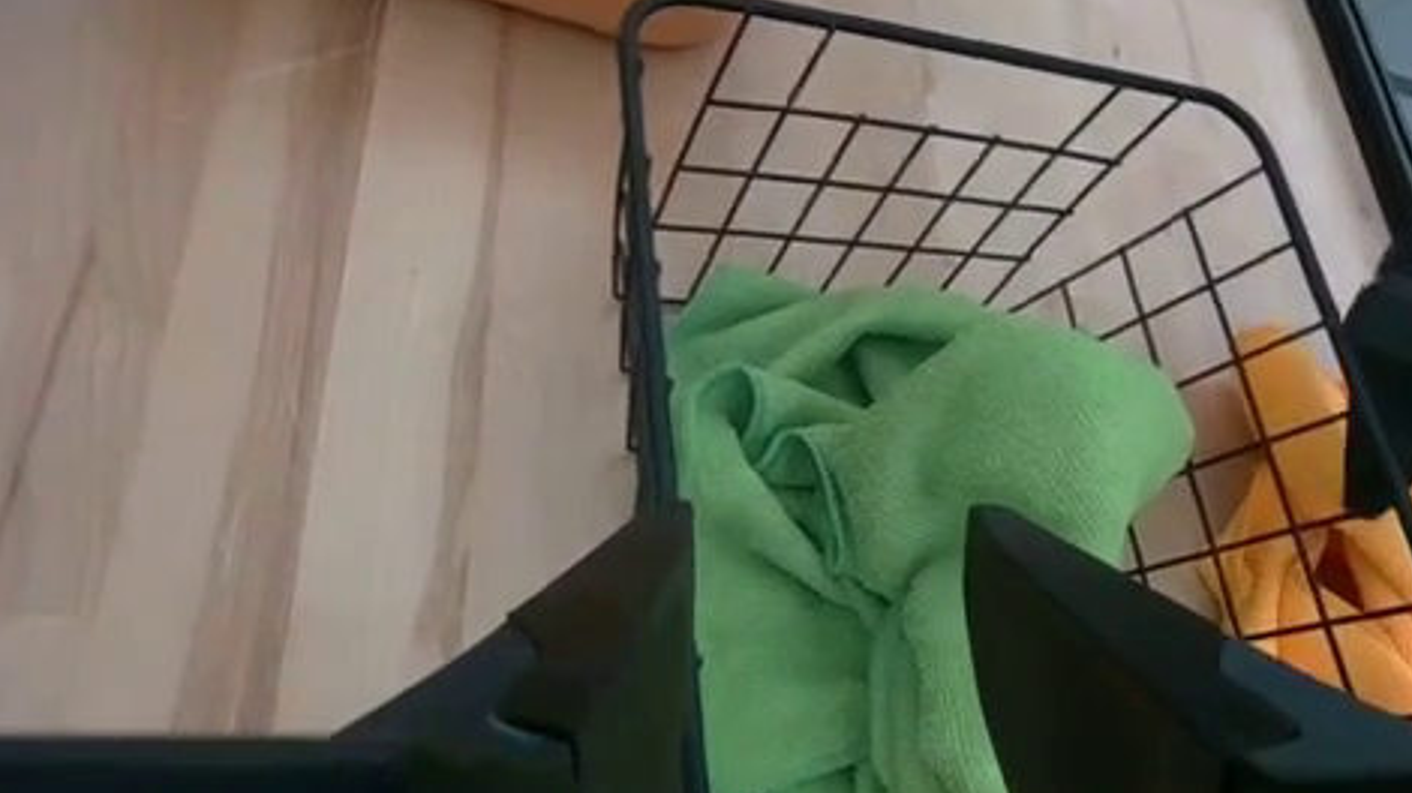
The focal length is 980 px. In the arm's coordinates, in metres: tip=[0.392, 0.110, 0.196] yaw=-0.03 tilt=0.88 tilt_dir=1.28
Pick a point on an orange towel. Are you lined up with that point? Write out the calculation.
Orange towel: pixel (1395, 659)
Where the gripper would land if lowered vertically: (566, 738)
Offset right in the picture ≈ 0.289 m
Offset up in the picture ≈ 0.034 m
Picture right, in the arm's axes = (cos(yaw), sin(yaw)) = (cos(-0.03), sin(-0.03)) = (1.000, -0.030)
Picture up, in the arm's axes = (-sin(yaw), cos(yaw)) = (0.030, 1.000)
Move = offset right × picture right + offset up × picture up = 0.289 × (1.000, -0.030) + 0.034 × (0.030, 1.000) = (0.290, 0.025) m
New position = tip + move = (0.392, 0.110) + (0.290, 0.025) = (0.682, 0.135) m
Length of the move = √(0.290² + 0.025²) = 0.291 m
Lined up (within 0.02 m)? 0.291 ≥ 0.02, so no
